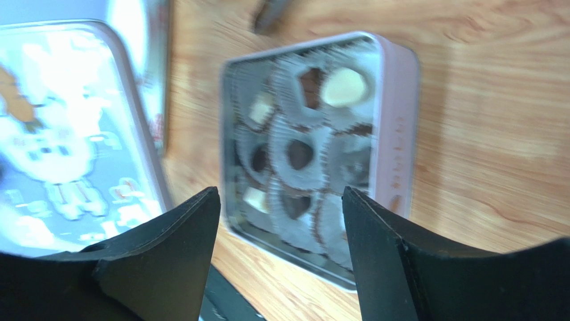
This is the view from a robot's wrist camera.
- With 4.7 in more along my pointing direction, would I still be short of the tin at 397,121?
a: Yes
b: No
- b: No
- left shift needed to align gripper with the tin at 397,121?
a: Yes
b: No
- b: No
